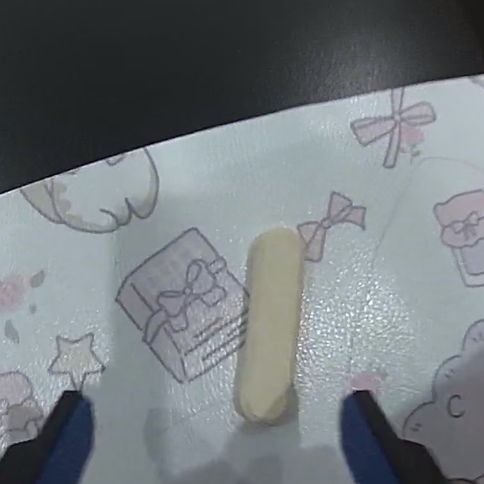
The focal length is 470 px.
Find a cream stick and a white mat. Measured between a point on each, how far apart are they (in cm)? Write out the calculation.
Cream stick: pixel (268, 338), depth ~ 15.2 cm
White mat: pixel (360, 306), depth ~ 15.8 cm
Difference in the image plane ~ 3.4 cm
Depth difference = 15.8 - 15.2 = 0.6 cm
Total distance = sqrt(difference in the image plane**2 + depth difference**2) = sqrt(3.4**2 + 0.6**2) = 3.5 cm
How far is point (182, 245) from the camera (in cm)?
15.6
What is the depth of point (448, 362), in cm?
15.7
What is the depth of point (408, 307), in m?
0.159
